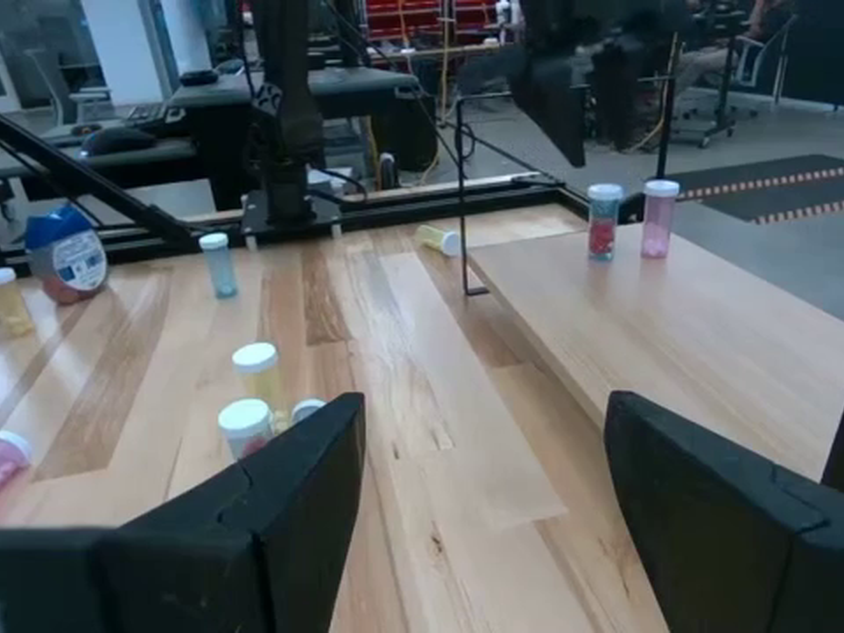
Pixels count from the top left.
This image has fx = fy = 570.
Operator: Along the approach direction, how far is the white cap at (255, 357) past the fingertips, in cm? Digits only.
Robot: 22.3
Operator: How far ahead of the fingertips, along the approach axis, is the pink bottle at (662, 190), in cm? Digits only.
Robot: 37.1
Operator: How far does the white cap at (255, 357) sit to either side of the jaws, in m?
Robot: left by 0.122
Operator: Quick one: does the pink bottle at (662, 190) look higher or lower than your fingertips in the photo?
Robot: higher
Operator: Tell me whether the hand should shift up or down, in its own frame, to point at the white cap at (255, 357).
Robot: down
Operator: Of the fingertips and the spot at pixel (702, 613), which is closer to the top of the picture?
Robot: the fingertips
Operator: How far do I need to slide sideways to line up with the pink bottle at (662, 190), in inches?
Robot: right by 6.8
